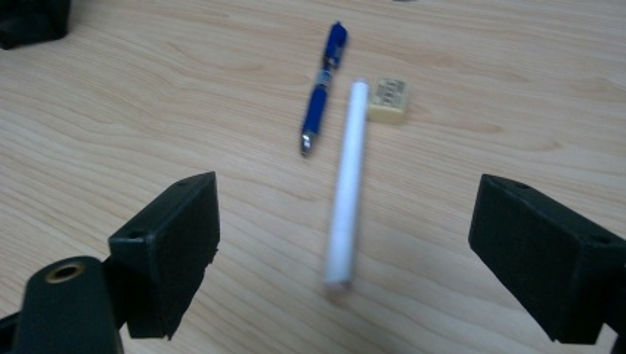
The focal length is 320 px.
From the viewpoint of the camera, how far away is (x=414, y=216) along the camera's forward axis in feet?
0.558

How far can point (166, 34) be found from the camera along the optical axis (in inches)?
11.49

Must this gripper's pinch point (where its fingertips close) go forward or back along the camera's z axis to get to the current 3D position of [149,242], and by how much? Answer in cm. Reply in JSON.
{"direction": "back", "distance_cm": 5.0}

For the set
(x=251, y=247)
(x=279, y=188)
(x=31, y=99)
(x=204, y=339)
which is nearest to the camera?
(x=204, y=339)

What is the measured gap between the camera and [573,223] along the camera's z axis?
0.223 feet

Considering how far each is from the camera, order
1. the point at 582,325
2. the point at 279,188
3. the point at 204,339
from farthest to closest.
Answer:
the point at 279,188, the point at 204,339, the point at 582,325

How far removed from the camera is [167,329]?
6.8 cm

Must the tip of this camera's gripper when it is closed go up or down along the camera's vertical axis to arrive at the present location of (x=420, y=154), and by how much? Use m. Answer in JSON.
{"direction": "up", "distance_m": 0.020}

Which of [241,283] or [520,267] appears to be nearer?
[520,267]

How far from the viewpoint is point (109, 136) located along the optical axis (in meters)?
0.217

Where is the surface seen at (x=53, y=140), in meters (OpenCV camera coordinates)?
(-0.177, -0.024, 0.217)

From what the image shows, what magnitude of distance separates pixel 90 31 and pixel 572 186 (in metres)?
0.402

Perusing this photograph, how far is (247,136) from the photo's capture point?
21.0 cm

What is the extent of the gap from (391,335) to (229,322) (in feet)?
0.235

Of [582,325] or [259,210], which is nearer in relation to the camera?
[582,325]

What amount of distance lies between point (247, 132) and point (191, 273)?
0.145 metres

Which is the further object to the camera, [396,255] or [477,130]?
[477,130]

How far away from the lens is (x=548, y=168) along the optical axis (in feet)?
0.602

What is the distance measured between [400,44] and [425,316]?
0.210 metres

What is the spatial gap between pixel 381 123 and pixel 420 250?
88 millimetres

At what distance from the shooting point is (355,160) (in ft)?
0.597

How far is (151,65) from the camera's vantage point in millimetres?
264

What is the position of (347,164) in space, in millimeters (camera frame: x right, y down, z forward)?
(20, -7, 180)

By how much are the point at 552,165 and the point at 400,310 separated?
127mm

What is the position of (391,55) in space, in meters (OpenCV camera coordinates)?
(0.063, -0.097, 0.255)

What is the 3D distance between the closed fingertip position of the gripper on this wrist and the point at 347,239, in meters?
0.047

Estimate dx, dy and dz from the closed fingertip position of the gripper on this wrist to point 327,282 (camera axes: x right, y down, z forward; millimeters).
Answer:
(-2, 40, 29)
